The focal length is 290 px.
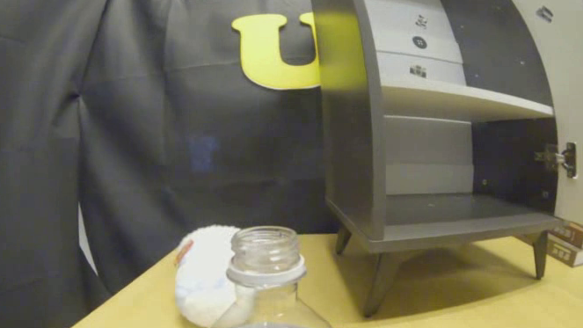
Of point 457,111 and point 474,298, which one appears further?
point 457,111

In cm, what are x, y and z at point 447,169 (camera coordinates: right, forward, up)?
(37.1, 60.0, -0.1)

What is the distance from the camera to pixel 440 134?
59.8 centimetres

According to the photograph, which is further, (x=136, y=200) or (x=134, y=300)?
(x=136, y=200)

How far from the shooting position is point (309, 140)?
0.754m

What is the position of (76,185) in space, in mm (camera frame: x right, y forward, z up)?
(-625, 650, -45)

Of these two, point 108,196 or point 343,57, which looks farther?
point 108,196

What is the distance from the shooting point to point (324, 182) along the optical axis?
76.6 cm

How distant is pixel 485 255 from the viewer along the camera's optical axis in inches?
19.83

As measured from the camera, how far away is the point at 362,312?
0.355 m

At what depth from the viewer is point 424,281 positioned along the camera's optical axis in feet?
1.413

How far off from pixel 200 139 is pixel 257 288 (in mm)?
705

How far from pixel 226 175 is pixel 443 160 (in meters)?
0.564

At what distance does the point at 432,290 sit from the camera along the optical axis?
39.5 cm

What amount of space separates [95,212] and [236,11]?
836 millimetres

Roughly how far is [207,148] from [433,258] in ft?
2.142

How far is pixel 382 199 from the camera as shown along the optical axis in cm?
30.5

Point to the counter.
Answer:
(502, 324)
